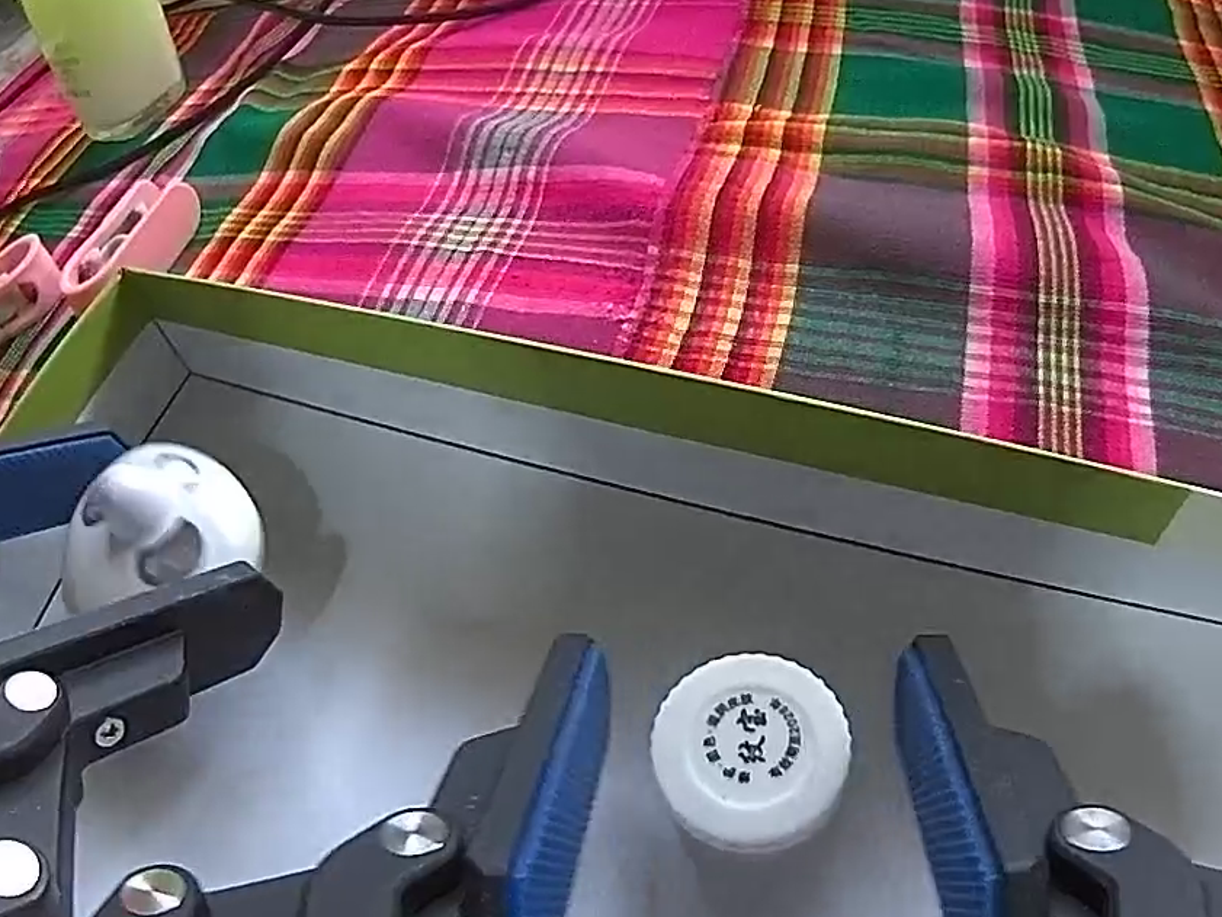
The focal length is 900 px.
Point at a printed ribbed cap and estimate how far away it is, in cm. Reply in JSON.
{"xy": [750, 749], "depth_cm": 11.2}
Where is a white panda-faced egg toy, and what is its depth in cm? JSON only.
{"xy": [205, 502], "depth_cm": 12.8}
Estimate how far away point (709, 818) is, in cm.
10.8
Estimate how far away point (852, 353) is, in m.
0.177
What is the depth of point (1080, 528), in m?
0.126
